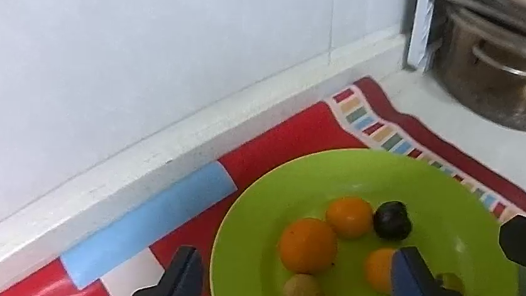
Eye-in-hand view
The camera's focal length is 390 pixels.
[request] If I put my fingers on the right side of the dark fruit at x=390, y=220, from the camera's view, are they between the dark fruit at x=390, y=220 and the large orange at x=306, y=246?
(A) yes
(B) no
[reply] B
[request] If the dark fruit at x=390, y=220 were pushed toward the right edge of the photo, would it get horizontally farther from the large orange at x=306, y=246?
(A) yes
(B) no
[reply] A
